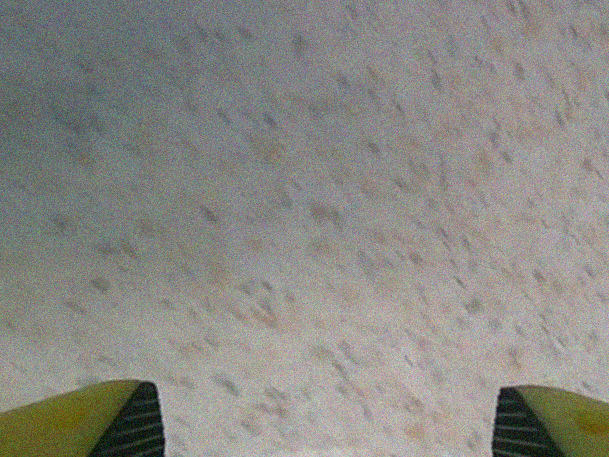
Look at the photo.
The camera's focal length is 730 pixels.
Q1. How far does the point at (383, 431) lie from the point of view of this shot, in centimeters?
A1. 17.6 cm

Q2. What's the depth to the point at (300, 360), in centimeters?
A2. 16.6 cm

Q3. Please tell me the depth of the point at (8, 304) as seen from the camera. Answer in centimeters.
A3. 14.3 cm

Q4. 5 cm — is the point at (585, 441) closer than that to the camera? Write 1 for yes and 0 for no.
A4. 0

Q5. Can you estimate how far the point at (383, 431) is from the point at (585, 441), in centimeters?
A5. 10.5 cm

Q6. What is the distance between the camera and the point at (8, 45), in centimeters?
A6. 13.6 cm

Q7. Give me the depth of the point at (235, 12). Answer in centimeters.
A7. 15.0 cm

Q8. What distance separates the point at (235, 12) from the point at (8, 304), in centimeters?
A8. 7.4 cm

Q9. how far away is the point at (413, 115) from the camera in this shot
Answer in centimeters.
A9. 16.9 cm

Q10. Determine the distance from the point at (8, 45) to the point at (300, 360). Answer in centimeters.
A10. 9.0 cm

